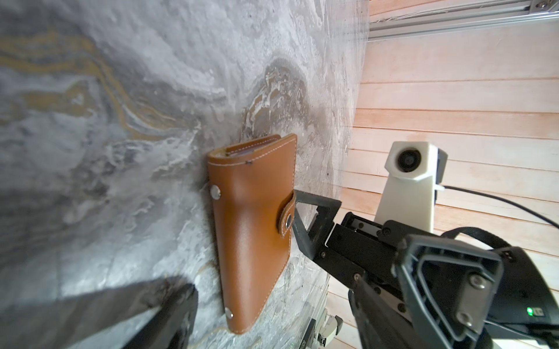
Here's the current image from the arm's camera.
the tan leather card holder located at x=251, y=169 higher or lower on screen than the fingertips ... higher
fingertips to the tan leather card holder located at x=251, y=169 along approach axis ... 2.3 centimetres
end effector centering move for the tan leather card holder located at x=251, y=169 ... 0.9 centimetres left, 5.1 centimetres up
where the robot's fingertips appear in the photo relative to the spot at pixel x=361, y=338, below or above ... above
